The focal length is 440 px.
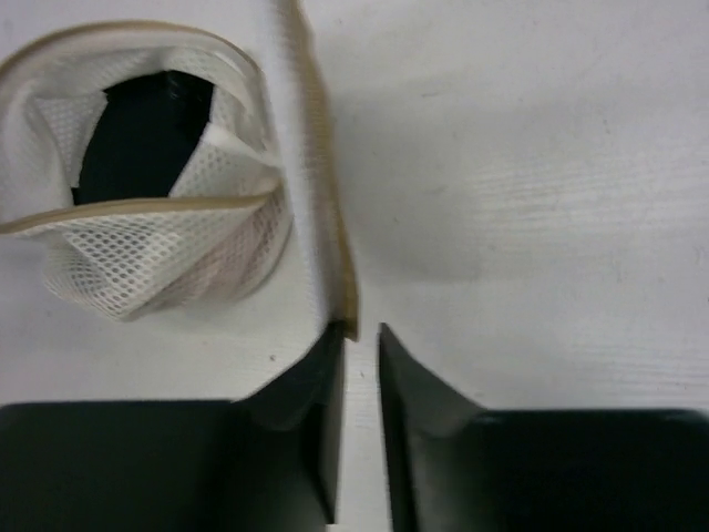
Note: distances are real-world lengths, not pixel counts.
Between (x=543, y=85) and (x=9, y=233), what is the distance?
0.297 meters

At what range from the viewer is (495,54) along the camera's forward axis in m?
0.245

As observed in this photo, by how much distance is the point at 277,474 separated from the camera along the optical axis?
0.158 ft

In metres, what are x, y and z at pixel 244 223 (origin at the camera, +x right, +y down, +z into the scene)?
(-0.068, -0.028, 0.248)

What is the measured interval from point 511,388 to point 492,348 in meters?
0.023

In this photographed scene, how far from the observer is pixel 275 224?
0.269 metres

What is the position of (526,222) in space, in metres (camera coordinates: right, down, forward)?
(0.089, -0.028, 0.236)

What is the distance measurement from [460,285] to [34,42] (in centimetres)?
25.7

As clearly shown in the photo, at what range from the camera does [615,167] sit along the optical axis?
0.221 meters

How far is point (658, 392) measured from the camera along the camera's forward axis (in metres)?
0.211

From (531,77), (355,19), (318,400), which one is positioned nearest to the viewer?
(318,400)

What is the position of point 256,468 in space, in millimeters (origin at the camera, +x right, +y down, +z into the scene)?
(-11, 21, 46)

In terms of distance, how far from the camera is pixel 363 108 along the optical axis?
274mm

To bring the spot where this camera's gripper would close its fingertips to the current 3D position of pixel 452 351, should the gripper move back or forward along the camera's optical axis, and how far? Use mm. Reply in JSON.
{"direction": "forward", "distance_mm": 99}

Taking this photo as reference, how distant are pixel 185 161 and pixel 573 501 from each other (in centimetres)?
23.3

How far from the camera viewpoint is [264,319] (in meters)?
0.295

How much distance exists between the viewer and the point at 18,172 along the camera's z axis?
0.252 m

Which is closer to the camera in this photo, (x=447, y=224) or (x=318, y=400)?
(x=318, y=400)

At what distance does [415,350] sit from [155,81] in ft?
0.681

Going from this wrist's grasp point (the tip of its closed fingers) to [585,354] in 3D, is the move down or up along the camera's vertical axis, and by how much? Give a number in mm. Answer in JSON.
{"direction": "down", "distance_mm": 24}

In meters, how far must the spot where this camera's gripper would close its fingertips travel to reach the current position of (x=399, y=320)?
0.114

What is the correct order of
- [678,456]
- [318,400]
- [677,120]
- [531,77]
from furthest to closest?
[531,77] → [677,120] → [318,400] → [678,456]

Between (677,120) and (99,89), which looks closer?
(677,120)

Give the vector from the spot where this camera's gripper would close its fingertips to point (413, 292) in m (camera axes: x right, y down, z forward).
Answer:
(0.031, -0.007, 0.109)

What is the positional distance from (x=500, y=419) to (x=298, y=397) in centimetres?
6.1

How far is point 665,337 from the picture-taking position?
211mm

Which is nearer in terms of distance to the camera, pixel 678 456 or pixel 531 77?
pixel 678 456
